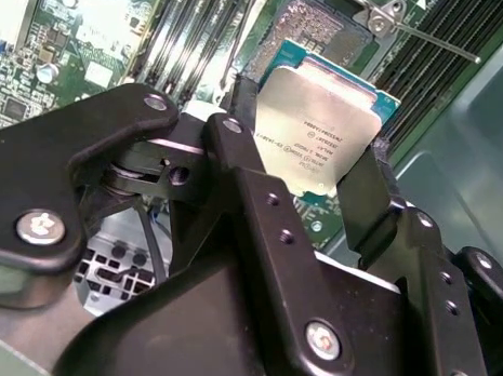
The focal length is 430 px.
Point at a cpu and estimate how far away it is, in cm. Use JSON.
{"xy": [321, 131], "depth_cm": 14.4}
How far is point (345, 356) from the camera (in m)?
0.06
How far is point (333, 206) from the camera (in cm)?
29.5
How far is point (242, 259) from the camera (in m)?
0.07
